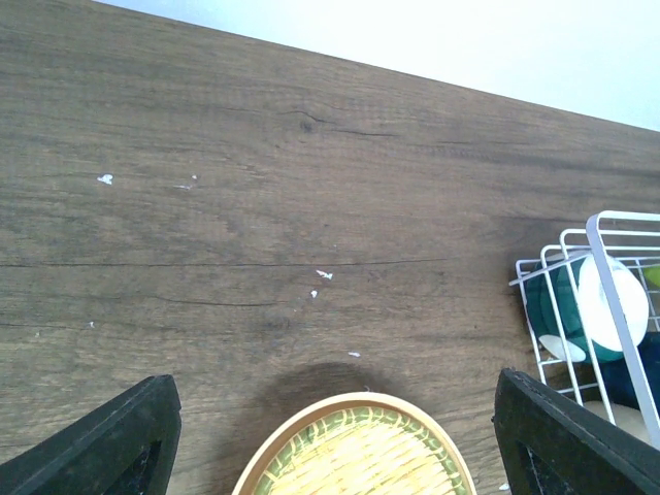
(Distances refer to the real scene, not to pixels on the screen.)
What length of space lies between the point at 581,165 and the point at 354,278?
1.287 ft

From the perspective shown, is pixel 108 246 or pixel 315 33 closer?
pixel 108 246

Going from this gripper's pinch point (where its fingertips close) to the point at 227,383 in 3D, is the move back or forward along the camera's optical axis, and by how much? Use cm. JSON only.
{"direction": "forward", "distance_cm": 19.6}

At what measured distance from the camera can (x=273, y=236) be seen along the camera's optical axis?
13.34 inches

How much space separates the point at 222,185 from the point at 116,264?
0.335ft

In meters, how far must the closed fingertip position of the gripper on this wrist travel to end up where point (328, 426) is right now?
0.208

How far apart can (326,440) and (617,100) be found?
595 millimetres

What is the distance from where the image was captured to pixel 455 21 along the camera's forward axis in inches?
15.72

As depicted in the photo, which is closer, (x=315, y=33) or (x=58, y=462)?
(x=58, y=462)

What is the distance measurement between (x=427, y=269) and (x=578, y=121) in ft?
1.228

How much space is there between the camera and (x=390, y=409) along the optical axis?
0.302 m

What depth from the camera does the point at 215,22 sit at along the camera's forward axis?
1.219 feet

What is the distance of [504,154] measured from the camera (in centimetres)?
48.6

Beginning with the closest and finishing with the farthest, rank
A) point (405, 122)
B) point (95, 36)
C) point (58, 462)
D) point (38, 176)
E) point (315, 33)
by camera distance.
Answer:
point (58, 462)
point (38, 176)
point (95, 36)
point (315, 33)
point (405, 122)

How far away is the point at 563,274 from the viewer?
0.379m

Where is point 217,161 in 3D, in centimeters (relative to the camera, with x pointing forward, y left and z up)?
(33.9, 9.8, 7.5)

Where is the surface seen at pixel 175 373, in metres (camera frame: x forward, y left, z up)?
(0.280, 0.110, -0.086)

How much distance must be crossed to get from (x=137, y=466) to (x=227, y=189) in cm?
27.6

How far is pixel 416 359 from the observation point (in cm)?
35.7

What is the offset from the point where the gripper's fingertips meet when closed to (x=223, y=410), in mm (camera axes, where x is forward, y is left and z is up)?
(190, 79, -79)

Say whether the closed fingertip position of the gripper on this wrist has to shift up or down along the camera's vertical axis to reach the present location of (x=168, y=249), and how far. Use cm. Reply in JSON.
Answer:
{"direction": "up", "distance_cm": 3.6}

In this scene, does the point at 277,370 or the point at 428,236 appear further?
the point at 428,236

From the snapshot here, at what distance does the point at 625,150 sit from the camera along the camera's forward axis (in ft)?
1.959

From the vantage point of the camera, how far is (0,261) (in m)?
0.259

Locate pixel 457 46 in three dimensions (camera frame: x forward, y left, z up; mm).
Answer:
(434, -133, 221)

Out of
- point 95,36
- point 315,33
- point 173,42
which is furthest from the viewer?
point 315,33

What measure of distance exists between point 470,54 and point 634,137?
1.186ft
